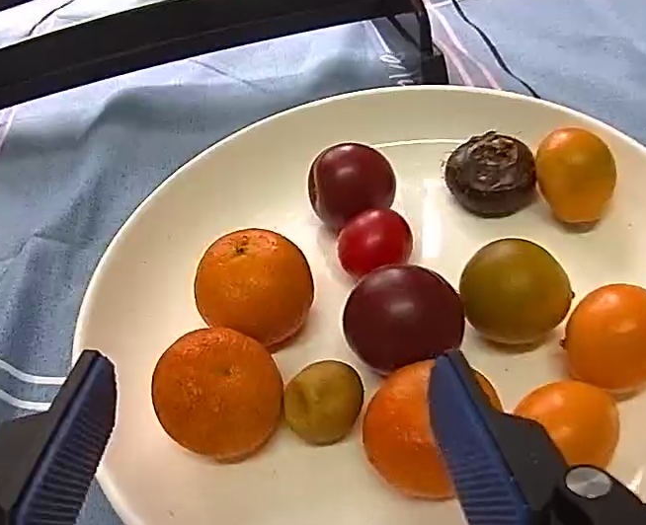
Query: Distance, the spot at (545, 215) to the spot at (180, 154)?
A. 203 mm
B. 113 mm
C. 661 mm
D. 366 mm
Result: A
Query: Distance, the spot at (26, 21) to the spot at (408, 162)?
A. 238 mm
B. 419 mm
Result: B
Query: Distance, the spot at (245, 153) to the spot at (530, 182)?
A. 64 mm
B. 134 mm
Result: B
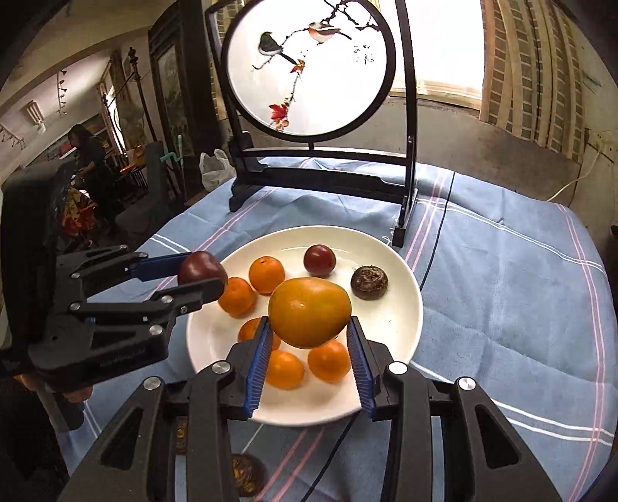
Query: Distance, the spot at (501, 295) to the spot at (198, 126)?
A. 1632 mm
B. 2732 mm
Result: A
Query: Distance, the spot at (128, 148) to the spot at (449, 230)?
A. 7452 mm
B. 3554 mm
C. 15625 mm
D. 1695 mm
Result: B
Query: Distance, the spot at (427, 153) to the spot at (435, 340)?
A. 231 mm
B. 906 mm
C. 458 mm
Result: B
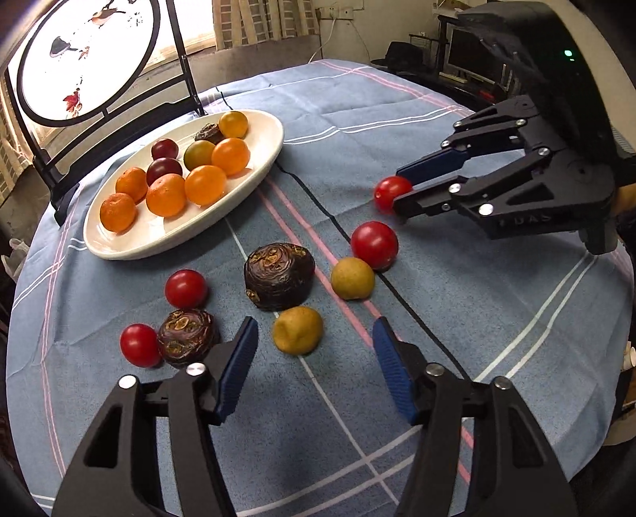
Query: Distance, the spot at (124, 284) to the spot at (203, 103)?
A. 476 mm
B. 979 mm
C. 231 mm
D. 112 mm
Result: A
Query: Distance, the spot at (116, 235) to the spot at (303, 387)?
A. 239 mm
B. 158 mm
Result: A
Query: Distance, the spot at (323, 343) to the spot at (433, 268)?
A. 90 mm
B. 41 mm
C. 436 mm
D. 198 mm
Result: A
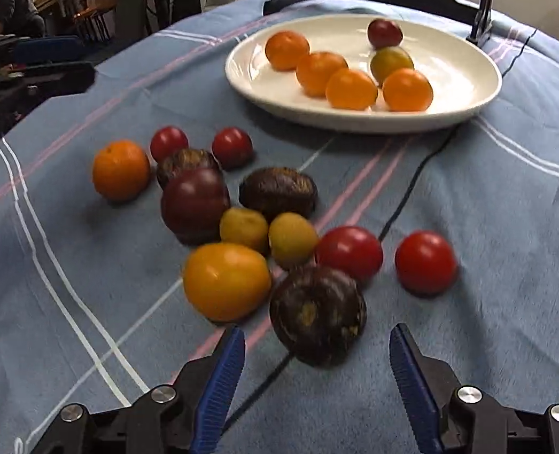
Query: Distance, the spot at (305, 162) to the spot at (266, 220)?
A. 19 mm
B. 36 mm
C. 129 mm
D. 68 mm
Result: D
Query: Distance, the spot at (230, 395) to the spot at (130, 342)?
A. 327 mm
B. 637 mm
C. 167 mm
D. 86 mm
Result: D
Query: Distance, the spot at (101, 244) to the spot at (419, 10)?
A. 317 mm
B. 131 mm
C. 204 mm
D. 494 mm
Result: D
